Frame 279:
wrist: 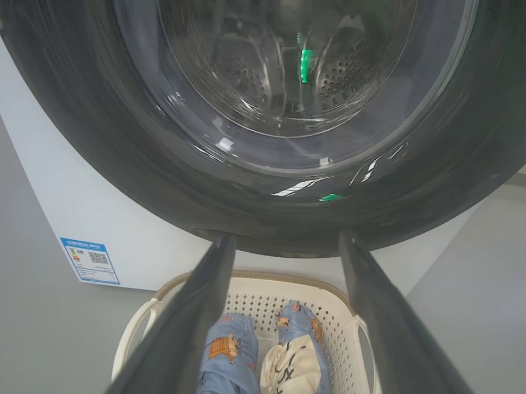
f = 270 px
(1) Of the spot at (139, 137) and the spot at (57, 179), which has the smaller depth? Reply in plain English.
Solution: Closer: the spot at (139, 137)
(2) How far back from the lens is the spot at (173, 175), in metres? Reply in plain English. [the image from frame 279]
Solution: Depth: 0.312 m.
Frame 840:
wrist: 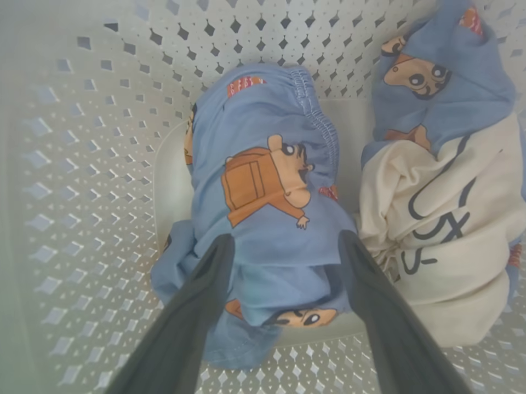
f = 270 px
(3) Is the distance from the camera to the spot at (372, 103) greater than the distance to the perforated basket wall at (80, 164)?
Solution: Yes
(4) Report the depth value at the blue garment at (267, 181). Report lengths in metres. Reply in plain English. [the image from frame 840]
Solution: That's 0.135 m.
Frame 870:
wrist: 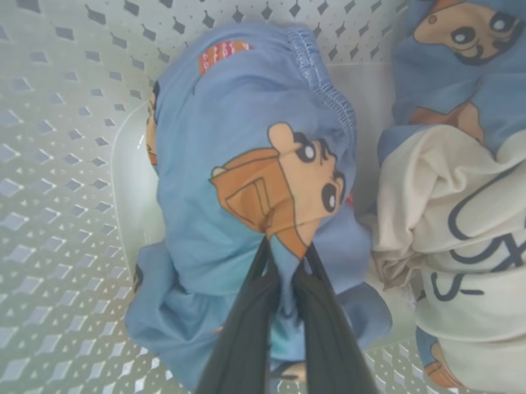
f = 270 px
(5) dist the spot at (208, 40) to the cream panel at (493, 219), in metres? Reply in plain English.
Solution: Somewhere around 0.132 m.
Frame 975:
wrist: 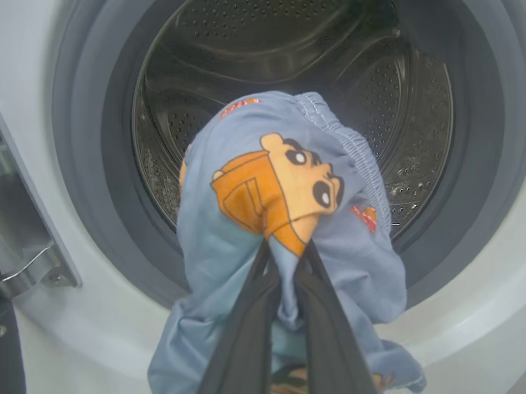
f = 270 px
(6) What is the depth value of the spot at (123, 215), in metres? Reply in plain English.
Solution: Approximately 0.209 m.
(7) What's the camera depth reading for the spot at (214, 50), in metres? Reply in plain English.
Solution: 0.458 m or so.
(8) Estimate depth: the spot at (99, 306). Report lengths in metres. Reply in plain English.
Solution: Close to 0.241 m.
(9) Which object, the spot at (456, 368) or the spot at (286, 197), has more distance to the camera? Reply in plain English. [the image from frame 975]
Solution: Probably the spot at (456, 368).
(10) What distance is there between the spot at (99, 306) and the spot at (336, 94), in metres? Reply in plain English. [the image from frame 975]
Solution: That's roughly 0.465 m.
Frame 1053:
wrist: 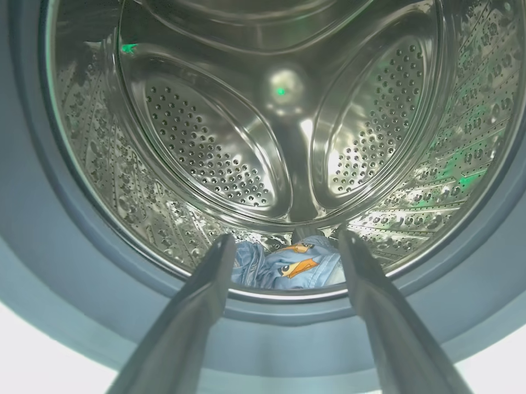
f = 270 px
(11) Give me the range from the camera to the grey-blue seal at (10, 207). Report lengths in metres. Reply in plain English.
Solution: Around 0.133 m.
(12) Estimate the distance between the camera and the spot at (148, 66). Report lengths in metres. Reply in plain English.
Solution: I'd estimate 0.406 m.
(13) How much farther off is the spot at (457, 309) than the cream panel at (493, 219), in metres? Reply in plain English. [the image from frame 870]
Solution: That's about 0.021 m.
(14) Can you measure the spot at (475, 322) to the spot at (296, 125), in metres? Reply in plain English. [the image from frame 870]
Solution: They're about 0.114 m apart.
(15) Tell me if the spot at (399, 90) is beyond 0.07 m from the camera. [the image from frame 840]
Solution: Yes
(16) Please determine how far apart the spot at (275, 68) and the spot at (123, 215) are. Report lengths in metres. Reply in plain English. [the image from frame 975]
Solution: About 0.374 m.
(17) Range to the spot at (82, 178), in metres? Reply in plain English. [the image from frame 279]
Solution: Estimated at 0.359 m.
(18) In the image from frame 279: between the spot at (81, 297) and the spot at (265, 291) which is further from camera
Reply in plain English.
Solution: The spot at (81, 297) is the farther one.
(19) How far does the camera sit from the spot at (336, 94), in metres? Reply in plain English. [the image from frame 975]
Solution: 0.487 m from the camera.
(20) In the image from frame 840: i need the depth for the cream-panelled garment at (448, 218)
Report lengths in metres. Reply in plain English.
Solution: 0.131 m from the camera.
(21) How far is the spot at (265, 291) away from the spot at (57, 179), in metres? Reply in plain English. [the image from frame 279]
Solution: About 0.324 m.
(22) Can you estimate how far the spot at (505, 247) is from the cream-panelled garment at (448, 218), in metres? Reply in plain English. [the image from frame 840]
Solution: About 0.035 m.
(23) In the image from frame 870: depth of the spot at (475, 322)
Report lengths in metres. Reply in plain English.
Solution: Roughly 0.103 m from the viewpoint.
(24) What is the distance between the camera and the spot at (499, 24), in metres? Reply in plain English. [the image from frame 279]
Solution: 0.199 m.
